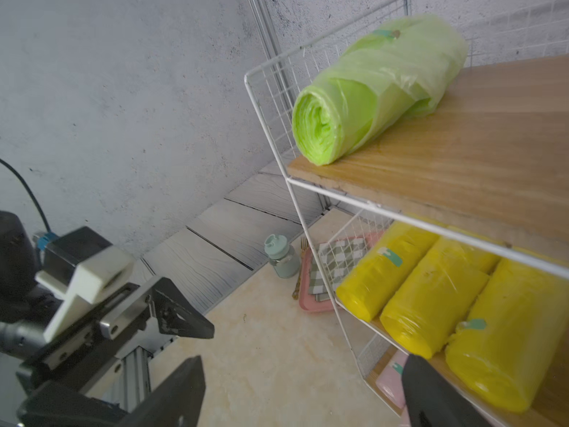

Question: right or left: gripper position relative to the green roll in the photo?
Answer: Left.

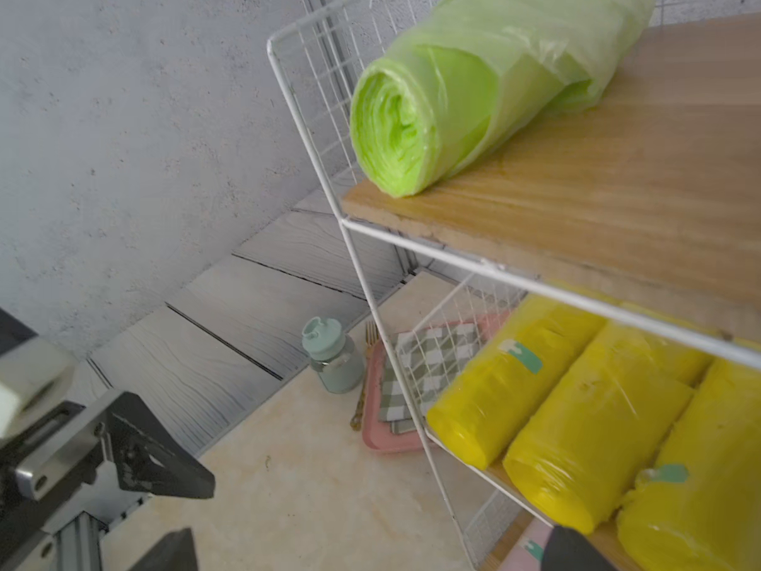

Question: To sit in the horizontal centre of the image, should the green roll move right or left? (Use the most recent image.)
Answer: Left.

